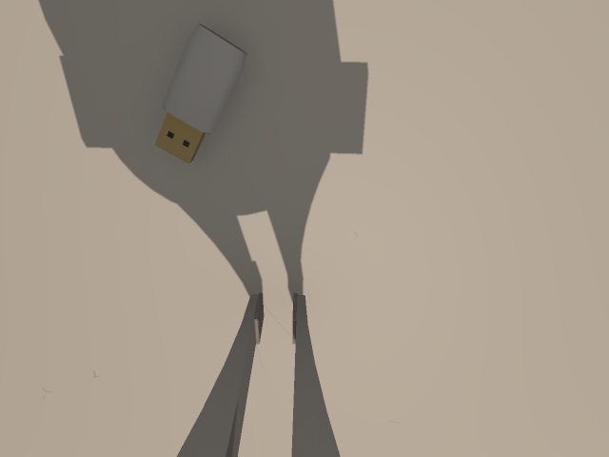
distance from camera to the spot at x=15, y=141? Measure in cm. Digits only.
11.8
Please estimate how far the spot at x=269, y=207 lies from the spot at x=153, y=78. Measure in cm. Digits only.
5.5
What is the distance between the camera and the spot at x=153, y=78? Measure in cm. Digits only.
10.8
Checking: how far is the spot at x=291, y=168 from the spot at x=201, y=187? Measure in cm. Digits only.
3.3
